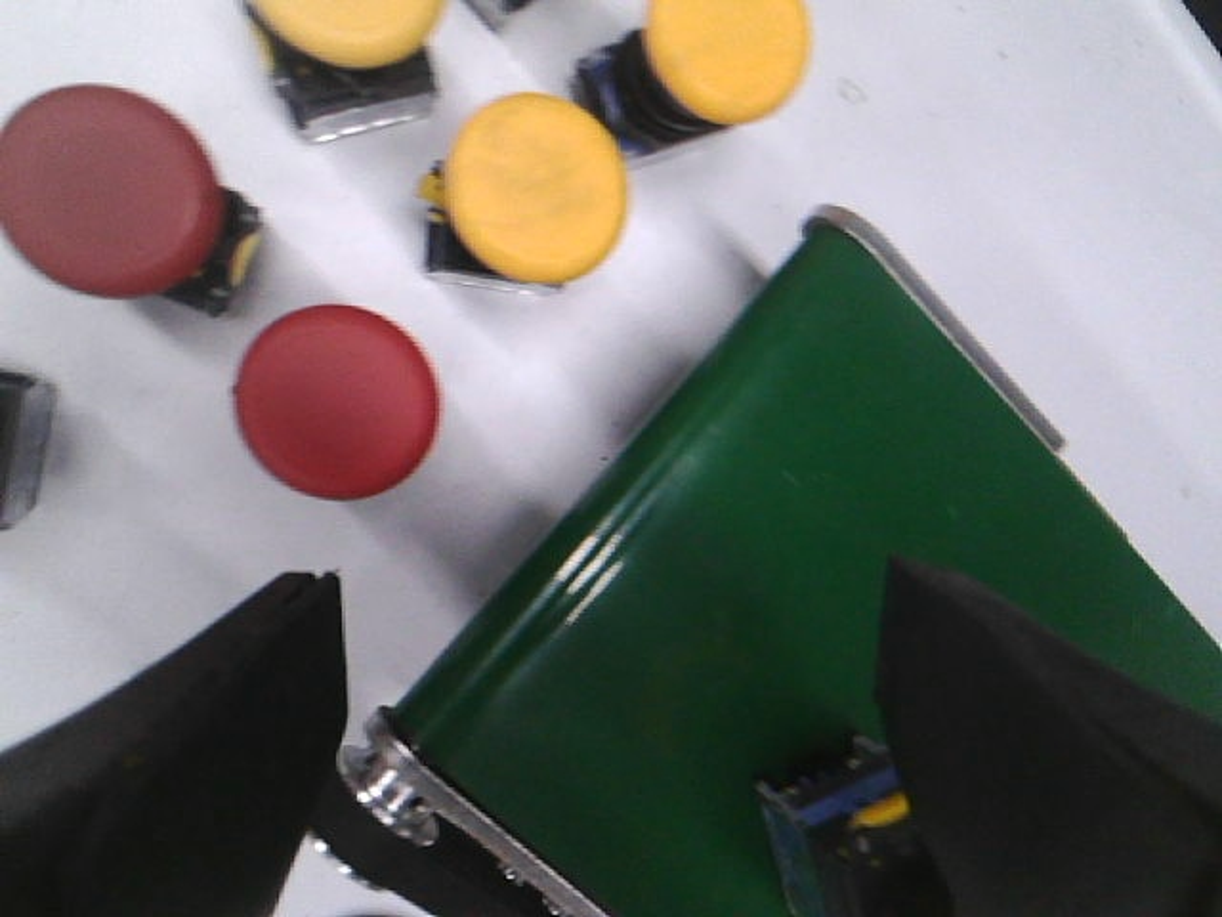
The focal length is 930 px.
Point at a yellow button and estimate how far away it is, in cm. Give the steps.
Position in the image: (728, 58)
Endpoints: (650, 62), (806, 62)
Size in the image = 806 − 650 = 156 px
Physical size ≈ 3.5 cm
Depth = focal length × physical size / size in the image = 930 × 3.5 / 156 = 20.9 cm
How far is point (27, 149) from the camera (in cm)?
16.5
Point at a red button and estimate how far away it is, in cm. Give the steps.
Position in the image: (111, 199)
Endpoints: (112, 88), (112, 295)
Size in the image = 295 − 88 = 207 px
Physical size ≈ 3.7 cm
Depth = focal length × physical size / size in the image = 930 × 3.7 / 207 = 16.6 cm
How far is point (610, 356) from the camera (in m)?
0.274
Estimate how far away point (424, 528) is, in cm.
26.2
